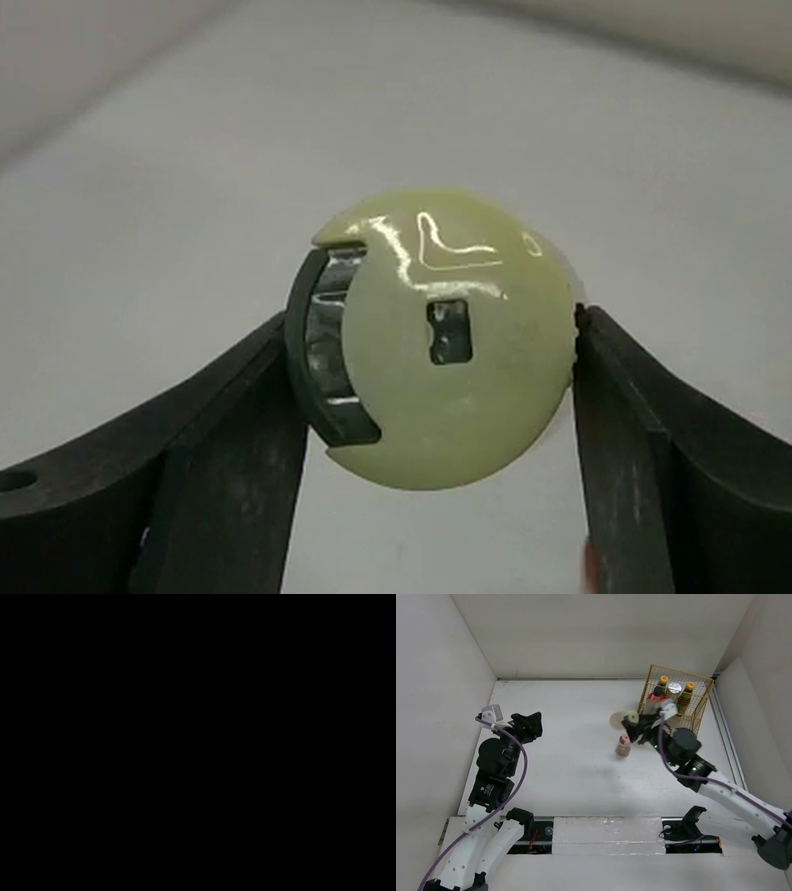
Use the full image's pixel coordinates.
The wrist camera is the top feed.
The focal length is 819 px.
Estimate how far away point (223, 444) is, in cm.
9.8
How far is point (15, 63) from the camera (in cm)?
70.9
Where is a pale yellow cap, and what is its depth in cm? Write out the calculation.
Location: (438, 366)
Edge pixels: (366, 479), (490, 203)
Size in the image = √((490 − 366)² + (479 − 203)²) = 303 px
Actual size ≈ 4.7 cm
Distance = focal length × actual size / size in the image = 819 × 4.7 / 303 = 12.7 cm
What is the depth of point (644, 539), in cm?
9.3
